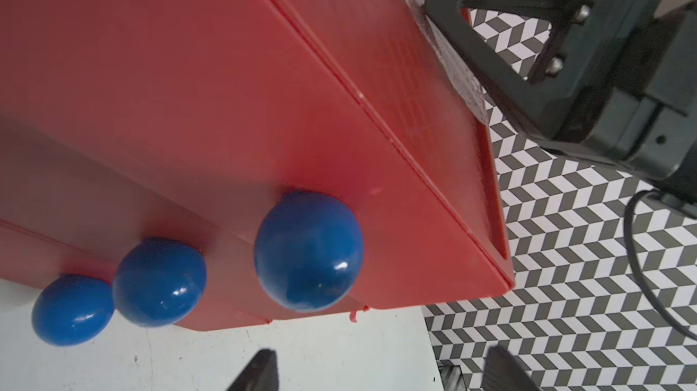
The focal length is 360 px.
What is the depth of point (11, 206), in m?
0.116
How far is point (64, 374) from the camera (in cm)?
18.8
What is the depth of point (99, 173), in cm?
9.9
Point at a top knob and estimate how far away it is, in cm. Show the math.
Pixel: (309, 250)
Edges: (259, 227), (358, 276)
Size in pixels = √((358 - 259)² + (276 - 227)²) = 110 px
True size ≈ 2.9 cm
Depth = focal length × true size / size in pixels = 360 × 2.9 / 110 = 9.5 cm
